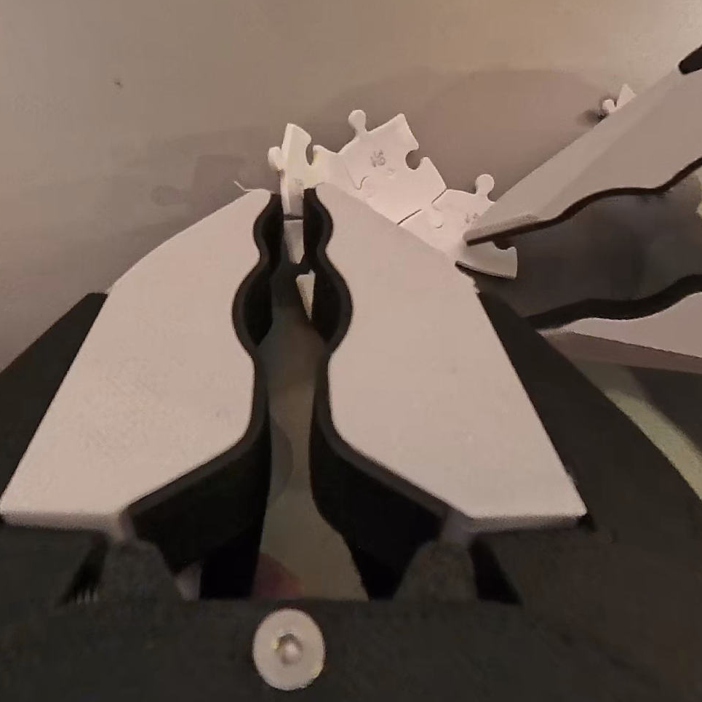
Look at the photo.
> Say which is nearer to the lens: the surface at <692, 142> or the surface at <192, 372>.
surface at <192, 372>
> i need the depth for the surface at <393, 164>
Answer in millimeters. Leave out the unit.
164
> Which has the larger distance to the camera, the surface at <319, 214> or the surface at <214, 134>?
surface at <214, 134>
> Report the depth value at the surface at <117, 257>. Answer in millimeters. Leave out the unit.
134
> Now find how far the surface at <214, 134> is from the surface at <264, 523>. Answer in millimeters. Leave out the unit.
98
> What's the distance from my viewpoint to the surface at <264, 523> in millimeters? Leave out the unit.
147
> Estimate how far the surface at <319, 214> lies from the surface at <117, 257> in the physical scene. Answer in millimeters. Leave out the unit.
55
